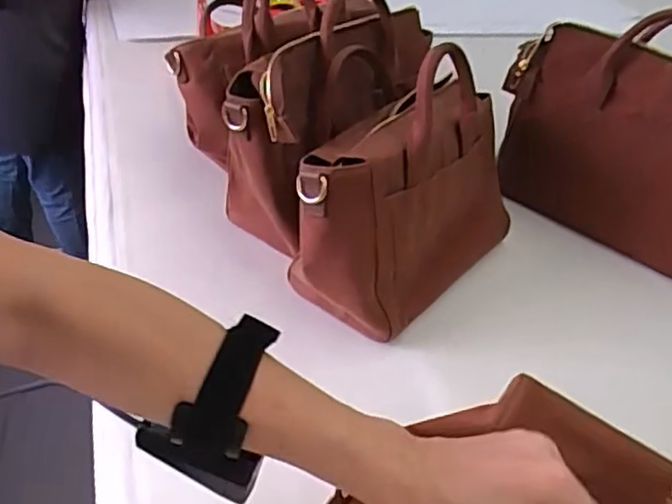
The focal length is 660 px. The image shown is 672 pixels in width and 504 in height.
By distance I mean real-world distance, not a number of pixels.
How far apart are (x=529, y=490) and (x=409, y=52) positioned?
57.3cm

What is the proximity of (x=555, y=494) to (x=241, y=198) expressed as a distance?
44.6cm

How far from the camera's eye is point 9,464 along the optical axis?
0.54 metres

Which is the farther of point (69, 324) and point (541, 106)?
point (541, 106)

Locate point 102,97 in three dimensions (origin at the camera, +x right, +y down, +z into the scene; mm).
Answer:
(-330, -217, 890)

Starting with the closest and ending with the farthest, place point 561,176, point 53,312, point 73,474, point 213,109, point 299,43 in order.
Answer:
point 53,312 → point 73,474 → point 299,43 → point 213,109 → point 561,176

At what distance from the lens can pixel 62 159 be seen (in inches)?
50.59

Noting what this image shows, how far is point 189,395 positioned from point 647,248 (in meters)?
0.63

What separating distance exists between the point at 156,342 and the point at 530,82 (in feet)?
2.00

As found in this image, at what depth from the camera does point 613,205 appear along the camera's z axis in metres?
0.78

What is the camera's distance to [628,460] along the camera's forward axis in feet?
1.40

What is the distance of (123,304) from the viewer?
29.9cm

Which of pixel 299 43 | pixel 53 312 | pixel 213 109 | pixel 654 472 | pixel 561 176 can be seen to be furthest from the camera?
pixel 561 176

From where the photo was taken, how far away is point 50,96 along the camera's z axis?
115.0cm

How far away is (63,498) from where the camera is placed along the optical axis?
55.3 cm

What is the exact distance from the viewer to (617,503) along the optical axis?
413 mm

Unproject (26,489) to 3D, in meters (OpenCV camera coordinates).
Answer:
(-0.269, 0.206, 0.544)

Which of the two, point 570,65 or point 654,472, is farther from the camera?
point 570,65

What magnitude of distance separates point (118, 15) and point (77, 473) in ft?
2.66

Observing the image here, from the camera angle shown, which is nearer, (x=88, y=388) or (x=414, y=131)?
(x=88, y=388)

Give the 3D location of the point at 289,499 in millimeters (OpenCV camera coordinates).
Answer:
(-32, 163, 436)

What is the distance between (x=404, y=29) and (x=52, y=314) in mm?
582

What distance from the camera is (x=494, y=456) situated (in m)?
0.33
